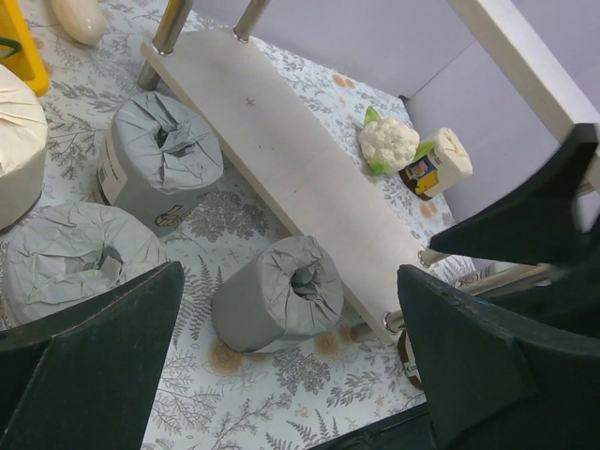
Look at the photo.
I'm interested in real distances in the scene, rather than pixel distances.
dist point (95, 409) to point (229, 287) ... 29.7 centimeters
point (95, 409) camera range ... 8.6 centimeters
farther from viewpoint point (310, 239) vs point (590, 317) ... Point (310, 239)
